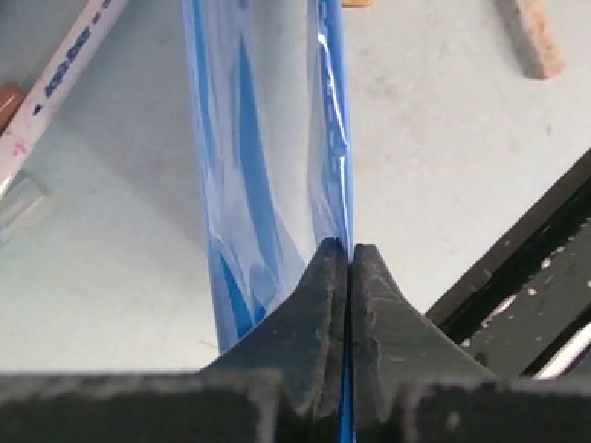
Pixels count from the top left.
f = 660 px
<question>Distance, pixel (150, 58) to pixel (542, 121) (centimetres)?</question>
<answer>20.4 centimetres</answer>
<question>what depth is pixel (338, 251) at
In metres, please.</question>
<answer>0.131 metres</answer>
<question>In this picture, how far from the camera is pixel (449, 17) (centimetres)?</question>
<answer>31.9 centimetres</answer>
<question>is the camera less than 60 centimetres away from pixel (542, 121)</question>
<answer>yes</answer>
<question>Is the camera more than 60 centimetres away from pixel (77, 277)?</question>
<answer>no</answer>
